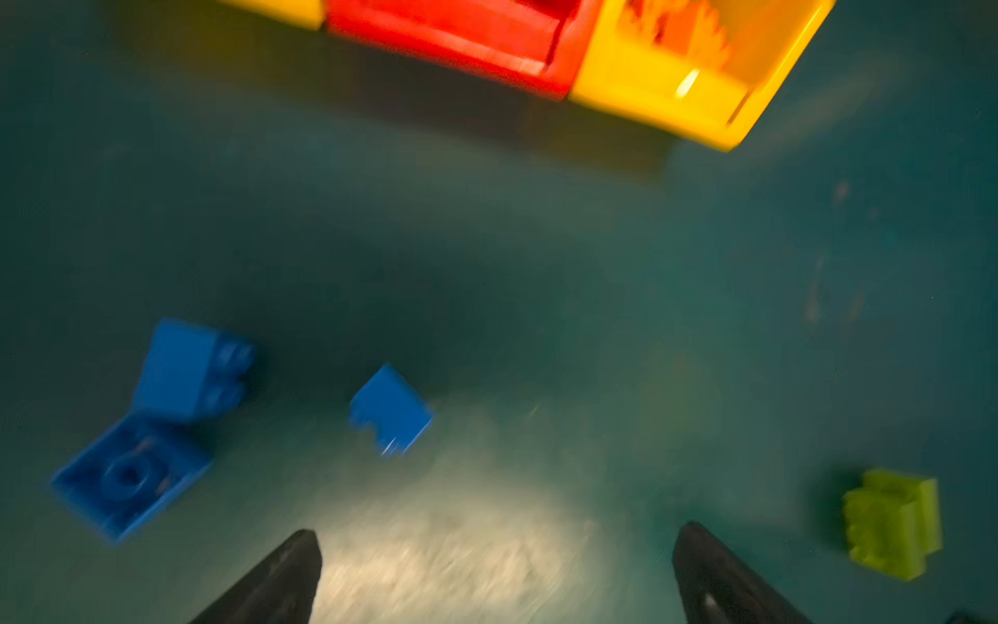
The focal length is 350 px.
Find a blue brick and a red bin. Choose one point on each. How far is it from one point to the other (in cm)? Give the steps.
Blue brick: at (386, 406), depth ≈ 15.1 cm
Red bin: at (514, 42), depth ≈ 16.7 cm
Difference in the image plane ≈ 17.0 cm
Depth difference = 16.7 - 15.1 = 1.6 cm
Distance = √(difference in the image plane² + depth difference²) = √(17.0² + 1.6²) = 17.1 cm
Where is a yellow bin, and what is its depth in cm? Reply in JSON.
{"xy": [635, 81], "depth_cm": 18.1}
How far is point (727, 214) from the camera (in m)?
0.254
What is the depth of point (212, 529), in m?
0.157
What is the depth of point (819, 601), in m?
0.261
